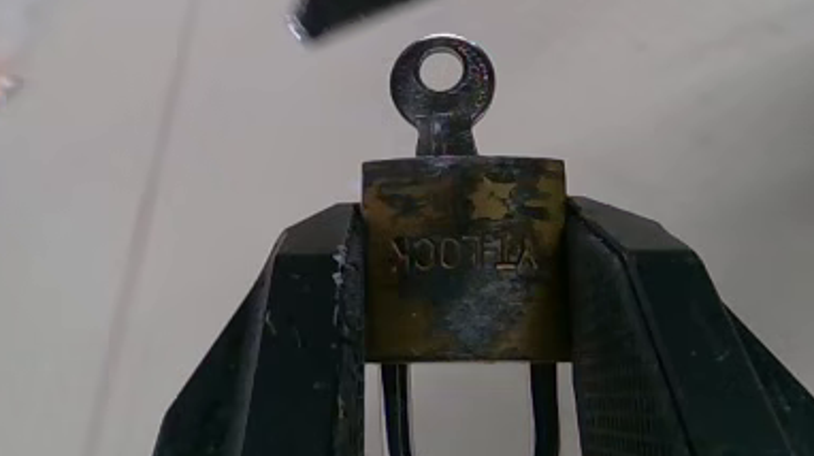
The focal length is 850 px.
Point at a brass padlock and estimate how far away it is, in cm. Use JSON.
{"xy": [463, 224], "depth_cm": 9.4}
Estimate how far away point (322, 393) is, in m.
0.064
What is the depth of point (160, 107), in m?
0.375
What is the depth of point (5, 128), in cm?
43.3
